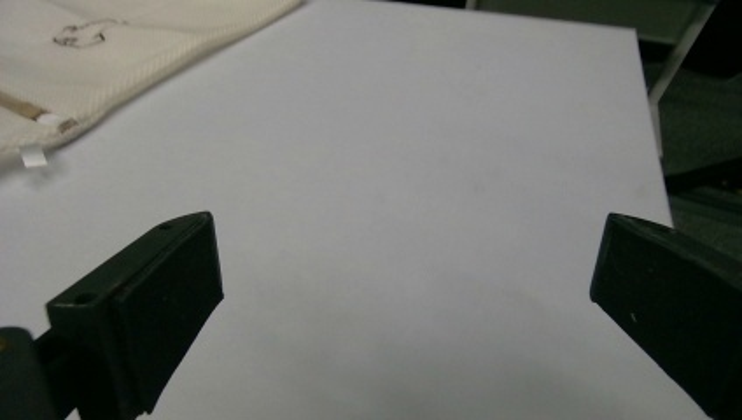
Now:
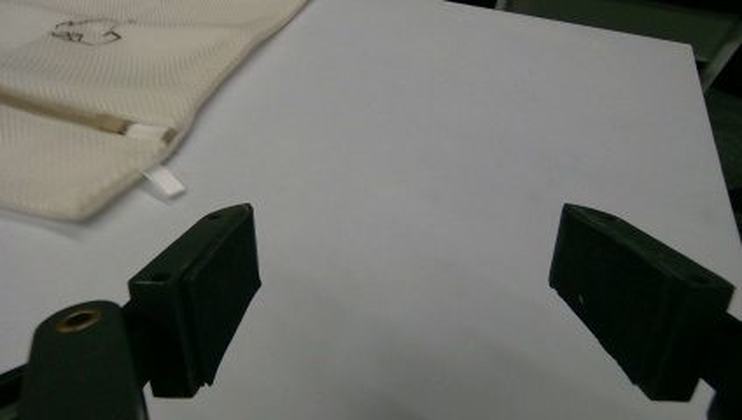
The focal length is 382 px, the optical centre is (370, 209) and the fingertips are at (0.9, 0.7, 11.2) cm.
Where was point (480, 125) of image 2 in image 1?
[431, 119]
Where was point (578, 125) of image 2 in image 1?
[526, 114]
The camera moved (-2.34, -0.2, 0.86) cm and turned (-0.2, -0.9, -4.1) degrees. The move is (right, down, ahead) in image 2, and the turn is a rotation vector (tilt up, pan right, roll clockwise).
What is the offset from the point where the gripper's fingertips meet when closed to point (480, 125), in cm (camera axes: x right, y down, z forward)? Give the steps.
Match in image 1: (431, 119)
Lens distortion: small
Corrected for the turn = (431, 119) rotated by (0.2, 0.9, 4.1) degrees = (444, 122)
Parallax in x = 444 - 480 = -36 px
Pixels from centre = 444 - 370 = 74 px
Depth = (focal length * move right - pixels from centre * move ahead) / parallax = (382 * (-2.34) - 74 * 0.86) / (-36) = (-893.88 - 63.64) / (-36) = -957.52 / (-36) = 26.6 cm
Right of the camera = (x - centre x) * depth / focal length = (480 - 370) * 26.6 / 382 = 7.7 cm
Down from the camera = (y - centre y) * depth / focal length = (125 - 209) * 26.6 / 382 = -5.8 cm
Offset = (right, down, depth) - fingertips = (7.7, -5.8, 26.6) - (0.9, 0.7, 11.2) = (6.8, -6.5, 15.4) cm
Between the fingers? no
